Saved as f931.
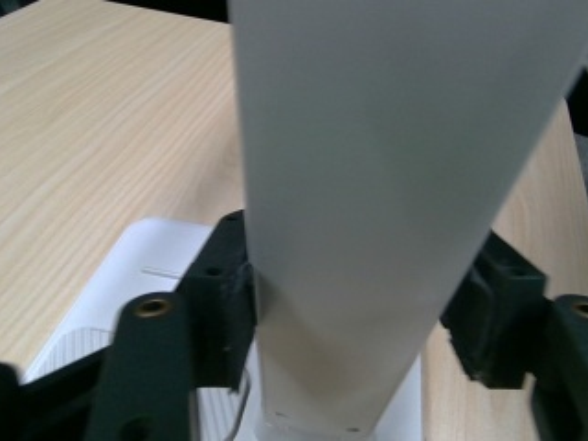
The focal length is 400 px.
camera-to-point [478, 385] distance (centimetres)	19.0
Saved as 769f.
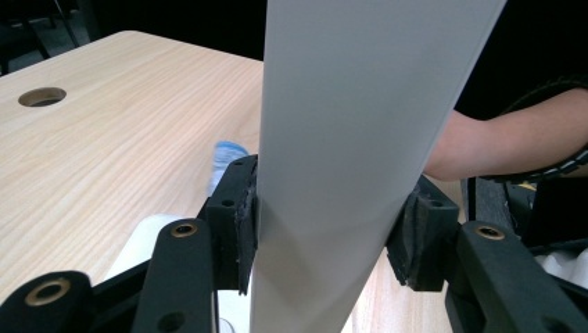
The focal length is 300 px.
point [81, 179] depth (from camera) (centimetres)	28.5
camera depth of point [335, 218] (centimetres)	8.4
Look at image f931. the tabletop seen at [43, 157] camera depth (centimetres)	29.9
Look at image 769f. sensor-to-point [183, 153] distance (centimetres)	32.8
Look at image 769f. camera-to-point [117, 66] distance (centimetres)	46.0
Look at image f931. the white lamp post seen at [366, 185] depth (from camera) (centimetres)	6.1
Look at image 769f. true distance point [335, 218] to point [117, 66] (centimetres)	50.0
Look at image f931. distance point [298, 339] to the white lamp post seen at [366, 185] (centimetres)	4.7
